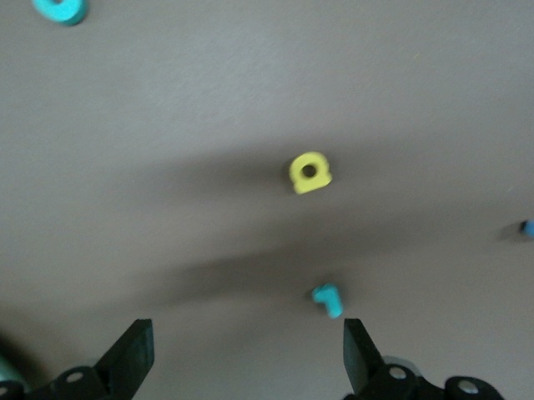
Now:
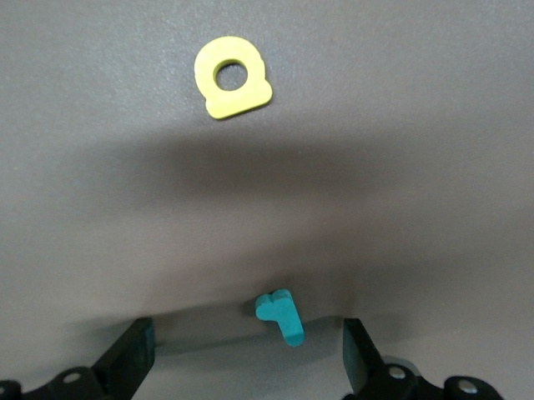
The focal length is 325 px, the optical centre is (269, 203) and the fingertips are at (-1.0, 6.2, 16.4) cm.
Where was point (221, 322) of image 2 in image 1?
[292, 302]
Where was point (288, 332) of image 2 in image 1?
[332, 309]
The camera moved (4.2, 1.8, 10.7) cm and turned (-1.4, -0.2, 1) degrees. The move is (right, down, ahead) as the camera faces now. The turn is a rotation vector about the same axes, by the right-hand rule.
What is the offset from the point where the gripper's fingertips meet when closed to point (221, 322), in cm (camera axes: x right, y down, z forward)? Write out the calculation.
Same point in image 1: (292, 302)
Lens distortion: small
Corrected for the turn = (292, 302) rotated by (1.4, 0.2, -1) degrees = (295, 293)
Shift in x = 295 − 221 = 74 px
Pixels from centre = 295 − 269 = 26 px
Depth = (focal length × move right − pixels from centre × move ahead) / shift = (325 × 4.2 − 26 × 10.7) / 74 = (1365 − 278.2) / 74 = 1086.8 / 74 = 14.7 cm
Right of the camera = (x − centre x) × depth / focal length = (221 − 269) × 14.7 / 325 = -2.2 cm
Down from the camera = (y − centre y) × depth / focal length = (322 − 203) × 14.7 / 325 = 5.4 cm
Offset = (right, down, depth) − fingertips = (-2.2, 5.4, 14.7) − (-1.0, 6.2, 16.4) = (-1.2, -0.8, -1.7) cm
Would closing now pinch that exact spot? maybe
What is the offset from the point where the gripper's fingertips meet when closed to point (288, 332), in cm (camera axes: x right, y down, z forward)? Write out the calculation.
Same point in image 1: (332, 309)
Lens distortion: small
Corrected for the turn = (332, 309) rotated by (1.4, 0.2, -1) degrees = (334, 299)
Shift in x = 334 − 288 = 46 px
Pixels from centre = 334 − 269 = 65 px
Depth = (focal length × move right − pixels from centre × move ahead) / shift = (325 × 4.2 − 65 × 10.7) / 46 = (1365 − 695.5) / 46 = 669.5 / 46 = 14.6 cm
Right of the camera = (x − centre x) × depth / focal length = (288 − 269) × 14.6 / 325 = 0.9 cm
Down from the camera = (y − centre y) × depth / focal length = (332 − 203) × 14.6 / 325 = 5.8 cm
Offset = (right, down, depth) − fingertips = (0.9, 5.8, 14.6) − (-1.0, 6.2, 16.4) = (1.9, -0.4, -1.8) cm
Would closing now pinch that exact spot? yes
